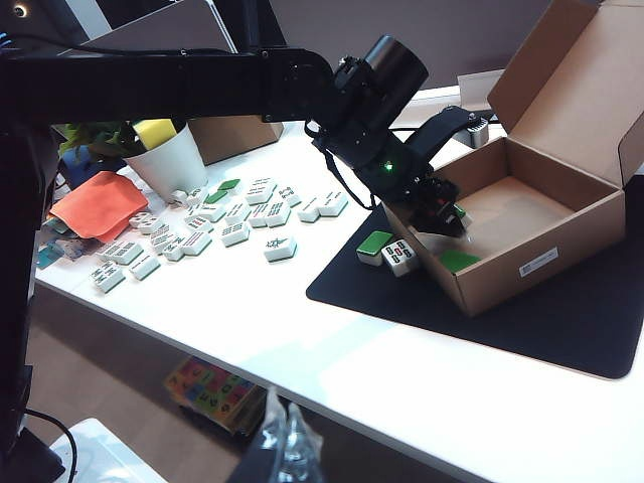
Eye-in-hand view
The estimated depth of pixel (x=78, y=356) from the camera is 203.0 centimetres.
The picture puts pixel (x=194, y=365) at a depth of 148.1 centimetres.
distance from pixel (x=78, y=356) to pixel (x=464, y=112) is roughly 208.5 centimetres
From the lens, pixel (x=626, y=228) is about 48.5 centimetres away.
